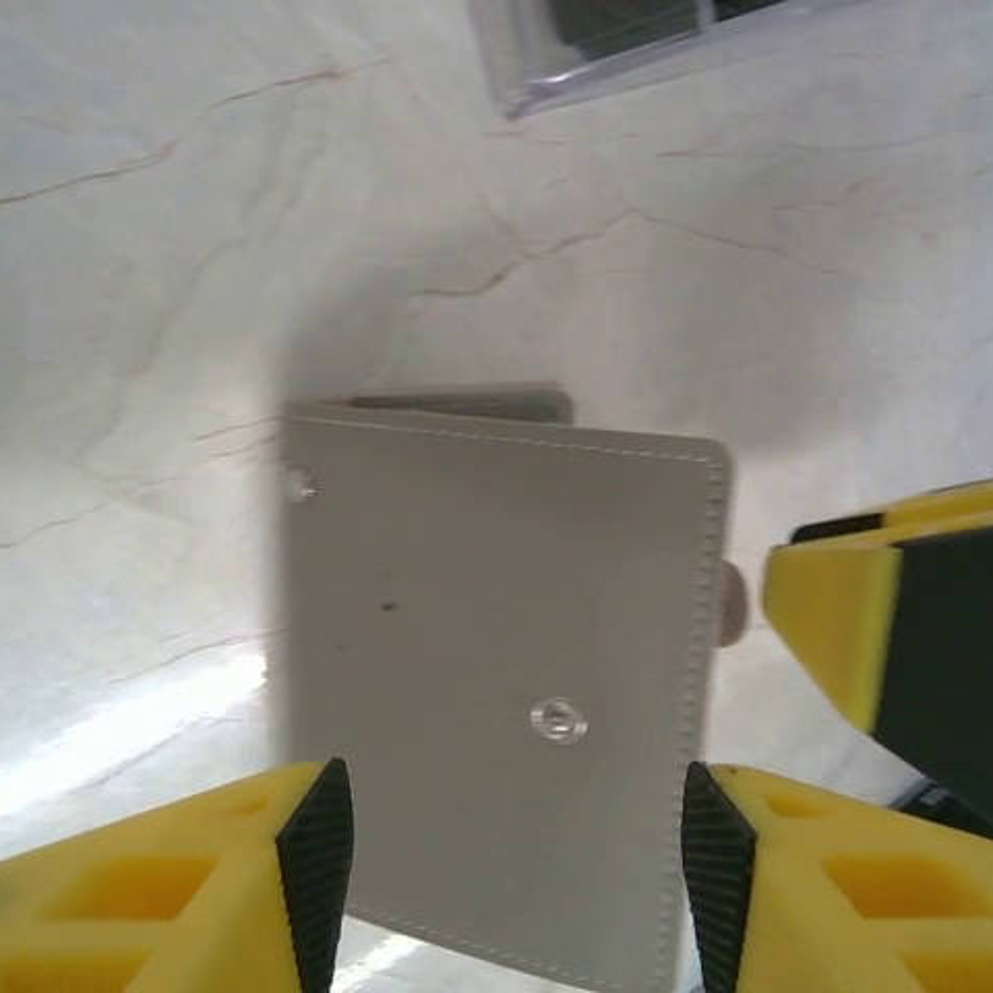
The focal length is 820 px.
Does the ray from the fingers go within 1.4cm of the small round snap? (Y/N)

N

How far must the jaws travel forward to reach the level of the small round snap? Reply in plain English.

About 4.7cm.

